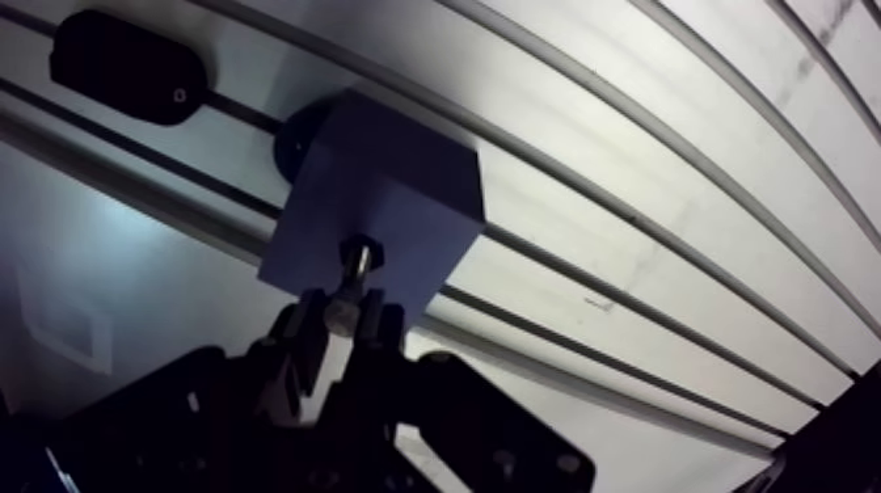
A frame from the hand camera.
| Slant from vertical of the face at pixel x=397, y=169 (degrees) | 1 |
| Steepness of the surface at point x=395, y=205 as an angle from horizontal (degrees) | 2 |
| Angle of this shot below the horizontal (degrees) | 56 |
